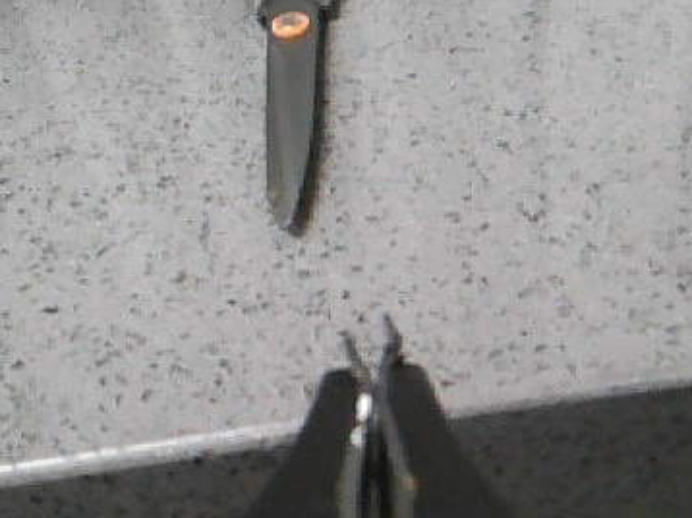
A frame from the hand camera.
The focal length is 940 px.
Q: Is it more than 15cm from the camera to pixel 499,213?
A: Yes.
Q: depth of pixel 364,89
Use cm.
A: 24.7cm from the camera.
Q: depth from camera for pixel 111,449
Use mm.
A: The depth is 171mm.
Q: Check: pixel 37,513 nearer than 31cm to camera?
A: Yes.
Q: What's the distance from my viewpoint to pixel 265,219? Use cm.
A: Estimated at 21.3cm.
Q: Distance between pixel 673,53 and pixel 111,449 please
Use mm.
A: I get 170mm.
